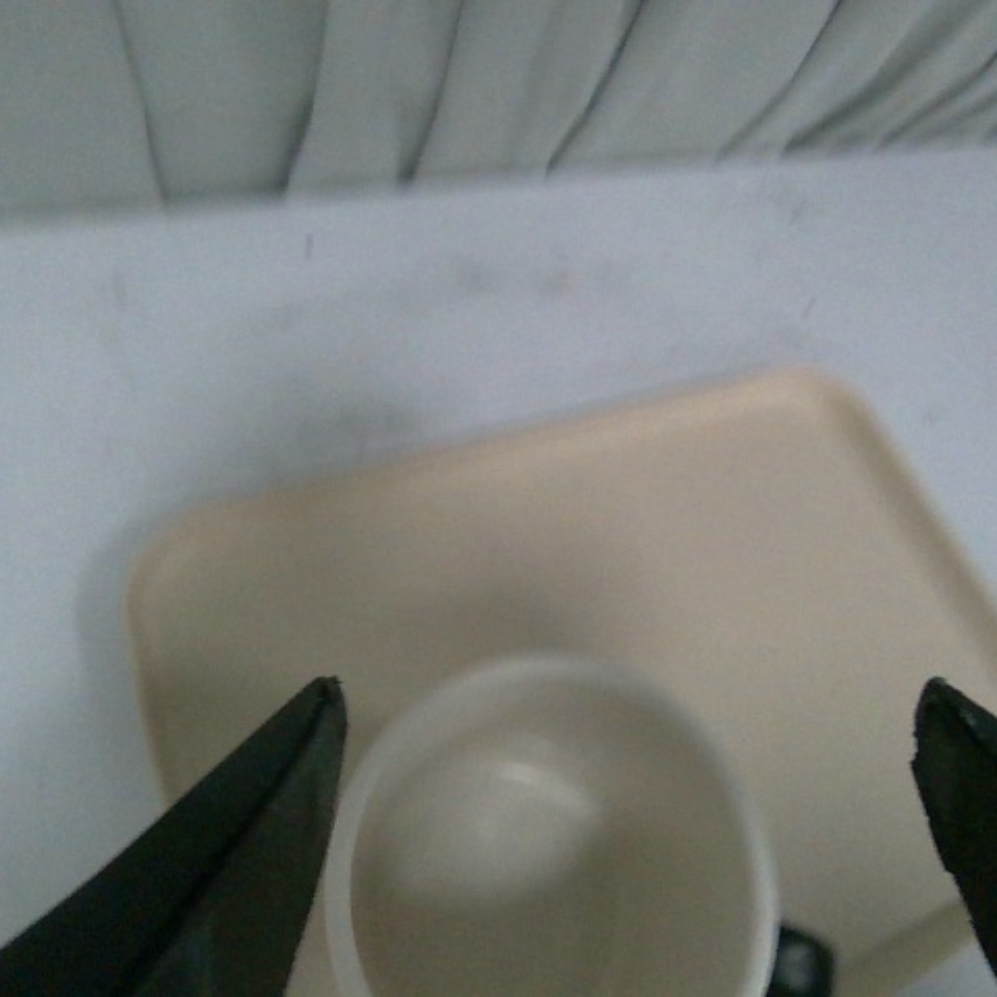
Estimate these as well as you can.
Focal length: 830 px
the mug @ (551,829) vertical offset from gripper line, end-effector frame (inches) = 5.5 down
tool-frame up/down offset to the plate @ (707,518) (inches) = 3.7 down
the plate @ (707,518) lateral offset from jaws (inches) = 2.3 to the right
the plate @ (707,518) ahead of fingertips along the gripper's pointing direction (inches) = 7.9
